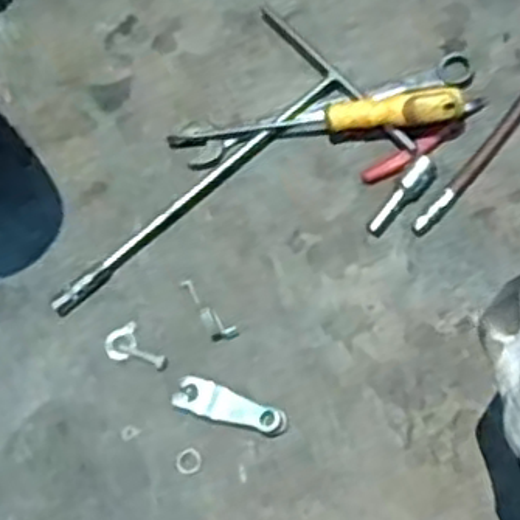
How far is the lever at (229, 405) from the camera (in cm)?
69.2
